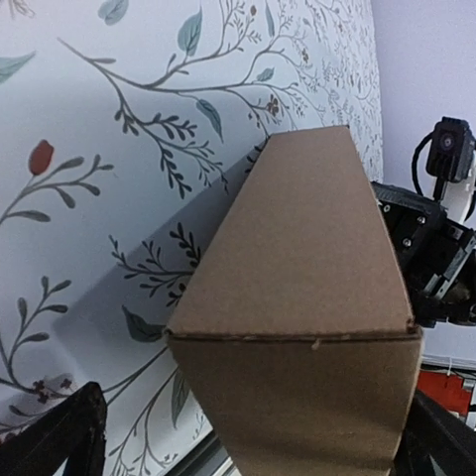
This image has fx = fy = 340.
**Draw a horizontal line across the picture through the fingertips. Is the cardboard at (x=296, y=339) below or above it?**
above

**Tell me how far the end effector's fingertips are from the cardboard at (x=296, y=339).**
4.6 centimeters

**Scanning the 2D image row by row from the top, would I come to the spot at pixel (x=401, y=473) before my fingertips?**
no

